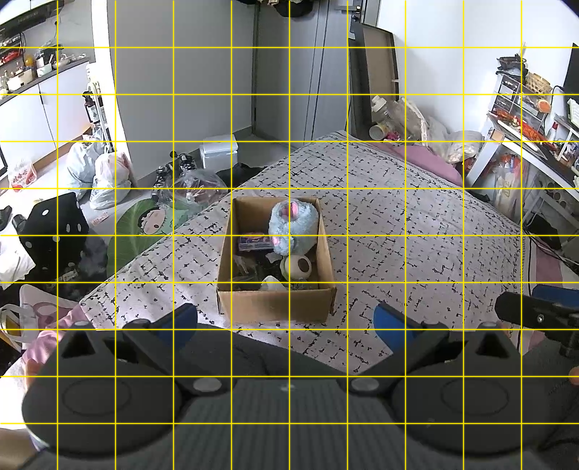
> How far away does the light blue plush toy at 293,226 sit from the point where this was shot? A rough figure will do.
In camera coordinates, the light blue plush toy at 293,226 has a depth of 42cm.
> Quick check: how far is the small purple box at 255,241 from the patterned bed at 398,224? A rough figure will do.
Measured point to point, the small purple box at 255,241 and the patterned bed at 398,224 are 32cm apart.
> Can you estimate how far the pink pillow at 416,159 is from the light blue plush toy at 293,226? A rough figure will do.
The distance separating the light blue plush toy at 293,226 and the pink pillow at 416,159 is roughly 62cm.
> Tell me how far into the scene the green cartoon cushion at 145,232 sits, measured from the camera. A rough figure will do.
The green cartoon cushion at 145,232 has a depth from the camera of 111cm.
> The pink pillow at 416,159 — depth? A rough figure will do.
The camera sees the pink pillow at 416,159 at a depth of 80cm.
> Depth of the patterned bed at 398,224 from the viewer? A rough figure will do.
Seen from the camera, the patterned bed at 398,224 lies at a depth of 57cm.
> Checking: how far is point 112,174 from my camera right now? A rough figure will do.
Measured from the camera, point 112,174 is 113cm away.
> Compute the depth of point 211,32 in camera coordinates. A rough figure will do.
The z-distance from the camera to point 211,32 is 109cm.
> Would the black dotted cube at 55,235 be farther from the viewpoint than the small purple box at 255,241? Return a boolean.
true
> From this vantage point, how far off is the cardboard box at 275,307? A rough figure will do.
Relative to the camera, the cardboard box at 275,307 sits at a depth of 35cm.
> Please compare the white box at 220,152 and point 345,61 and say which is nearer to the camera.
Of the two, the white box at 220,152 and point 345,61, the one nearest the camera is point 345,61.
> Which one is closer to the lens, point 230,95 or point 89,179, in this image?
In the comparison between point 230,95 and point 89,179, the closer to the camera is point 89,179.
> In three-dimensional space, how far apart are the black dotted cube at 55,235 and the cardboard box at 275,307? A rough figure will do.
The actual distance between the black dotted cube at 55,235 and the cardboard box at 275,307 is close to 104cm.
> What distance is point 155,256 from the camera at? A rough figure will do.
In this image, the depth of point 155,256 is roughly 46cm.
